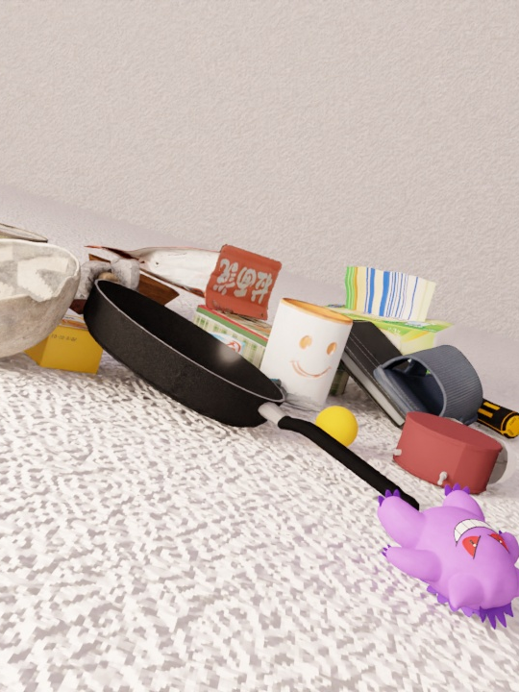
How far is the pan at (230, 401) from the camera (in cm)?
77.6
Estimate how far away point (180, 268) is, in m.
1.138
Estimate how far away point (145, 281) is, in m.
1.143
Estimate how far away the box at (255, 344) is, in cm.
112.3
